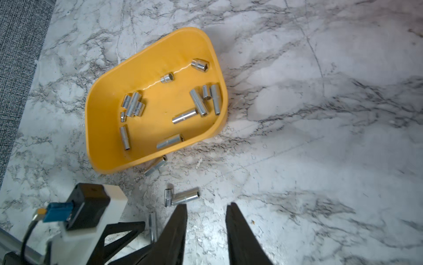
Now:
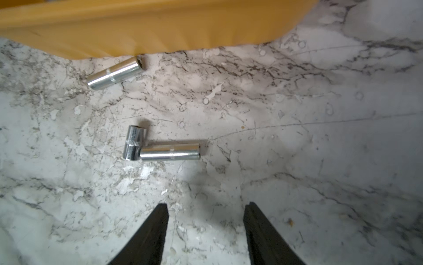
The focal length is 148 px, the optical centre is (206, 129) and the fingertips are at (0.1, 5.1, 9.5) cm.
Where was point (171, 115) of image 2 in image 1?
[182, 179]
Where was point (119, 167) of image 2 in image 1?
[163, 212]
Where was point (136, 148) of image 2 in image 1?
[169, 200]
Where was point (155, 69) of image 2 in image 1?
[171, 158]
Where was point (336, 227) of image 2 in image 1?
[277, 219]
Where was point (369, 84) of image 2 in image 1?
[267, 139]
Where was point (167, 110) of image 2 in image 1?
[180, 177]
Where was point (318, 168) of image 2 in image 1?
[257, 188]
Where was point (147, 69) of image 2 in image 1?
[168, 159]
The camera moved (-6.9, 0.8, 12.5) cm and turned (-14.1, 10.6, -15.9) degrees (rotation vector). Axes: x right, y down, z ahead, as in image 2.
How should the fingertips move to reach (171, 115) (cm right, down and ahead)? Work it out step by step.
Same point in image 1: (182, 179)
Lens distortion: small
Without the rotation = (182, 179) rotated by (14.1, -10.6, 15.9) degrees = (147, 131)
Shift in x = 147 − 171 = -24 px
Pixels from centre = 147 − 206 = -59 px
Depth = (focal length × move right − pixels from centre × move ahead) ÷ shift = (148 × (-6.9) − (-59) × 12.5) ÷ (-24) = (-1021.2 − (-737.5)) ÷ (-24) = -283.7 ÷ (-24) = 11.8 cm
Right of the camera = (x − centre x) × depth ÷ focal length = (171 − 206) × 11.8 ÷ 148 = -2.8 cm
Down from the camera = (y − centre y) × depth ÷ focal length = (115 − 129) × 11.8 ÷ 148 = -1.1 cm
Offset = (right, down, depth) − fingertips = (-2.8, -1.1, 11.8) − (0.1, 5.1, 9.5) = (-2.9, -6.2, 2.3) cm
Would the fingertips close on that exact spot? no
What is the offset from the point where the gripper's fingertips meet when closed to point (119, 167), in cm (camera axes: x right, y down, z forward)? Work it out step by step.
Same point in image 1: (163, 212)
Lens distortion: small, but non-square pixels can throw off triangulation
Depth ≈ 13.1 cm
Right of the camera ≈ -7.7 cm
Down from the camera ≈ 3.1 cm
Offset = (right, down, depth) − fingertips = (-7.7, 3.1, 13.1) − (0.1, 5.1, 9.5) = (-7.8, -2.0, 3.6) cm
Would the fingertips close on that exact spot? no
